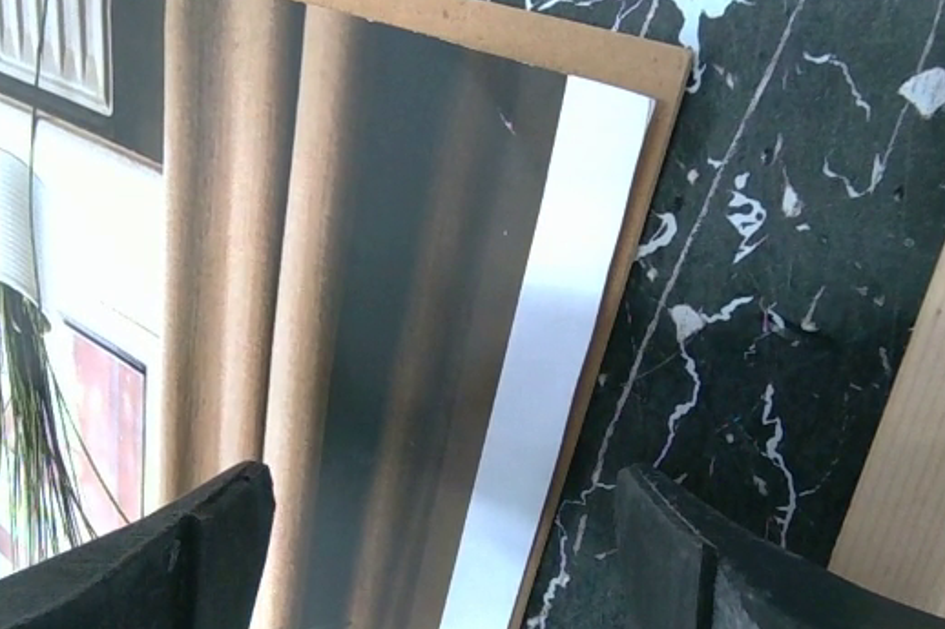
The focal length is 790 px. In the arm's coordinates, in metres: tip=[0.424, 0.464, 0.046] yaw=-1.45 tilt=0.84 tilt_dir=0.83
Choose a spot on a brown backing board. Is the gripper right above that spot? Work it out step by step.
Brown backing board: at (632, 62)
Spot straight below the gripper: (496, 454)
Gap right in the picture ~ 0.028 m
Gap up in the picture ~ 0.074 m
Picture right, in the arm's axes = (cos(yaw), sin(yaw)) = (cos(-1.45), sin(-1.45)) = (0.121, -0.993)
Picture up, in the arm's axes = (-sin(yaw), cos(yaw)) = (0.993, 0.121)
Move = gap right * picture right + gap up * picture up = 0.028 * (0.121, -0.993) + 0.074 * (0.993, 0.121) = (0.077, -0.019) m
New position = tip + move = (0.424, 0.464) + (0.077, -0.019) = (0.501, 0.445) m
Distance to move = sqrt(0.077**2 + (-0.019)**2) = 0.079 m
Lined up (within 0.02 m)? 0.079 >= 0.02, so no
